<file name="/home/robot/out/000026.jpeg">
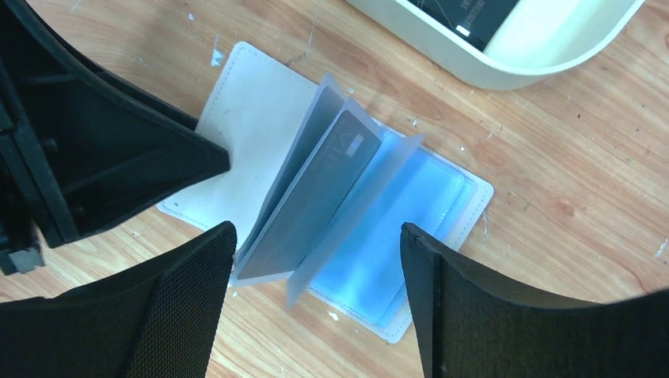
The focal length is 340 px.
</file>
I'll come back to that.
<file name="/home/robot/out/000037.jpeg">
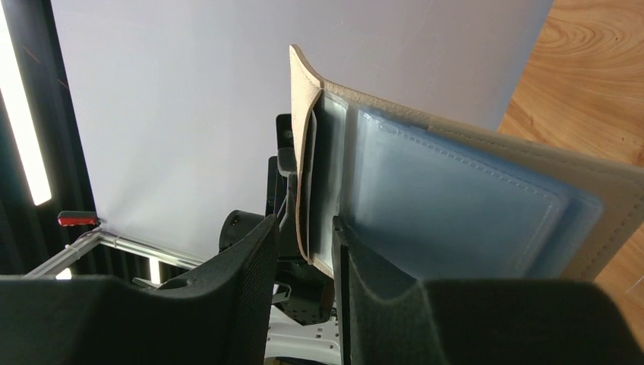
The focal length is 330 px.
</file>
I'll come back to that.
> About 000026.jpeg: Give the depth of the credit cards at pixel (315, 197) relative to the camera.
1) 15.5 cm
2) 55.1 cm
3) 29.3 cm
1)
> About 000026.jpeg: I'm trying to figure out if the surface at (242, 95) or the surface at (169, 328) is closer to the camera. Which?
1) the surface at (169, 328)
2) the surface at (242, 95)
1)
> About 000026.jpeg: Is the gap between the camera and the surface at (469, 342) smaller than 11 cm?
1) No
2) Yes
2)
